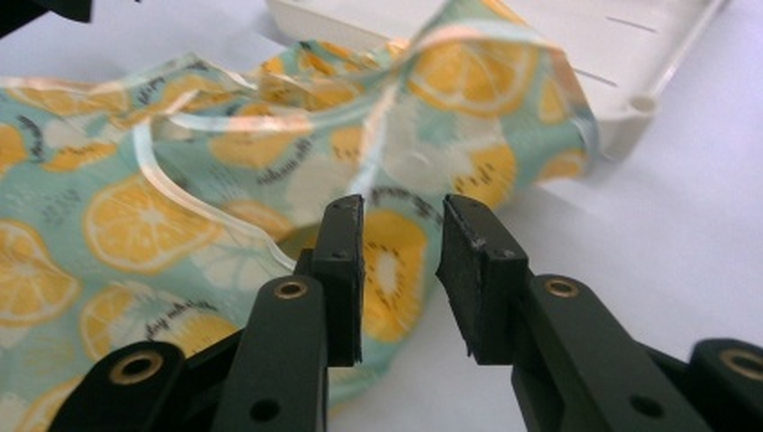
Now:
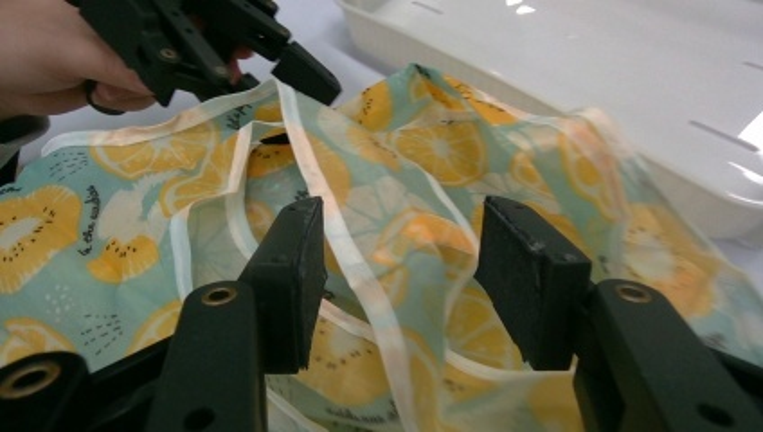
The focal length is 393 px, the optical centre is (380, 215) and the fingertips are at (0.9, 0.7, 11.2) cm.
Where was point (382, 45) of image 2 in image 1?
[304, 28]
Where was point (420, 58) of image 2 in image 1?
[335, 35]
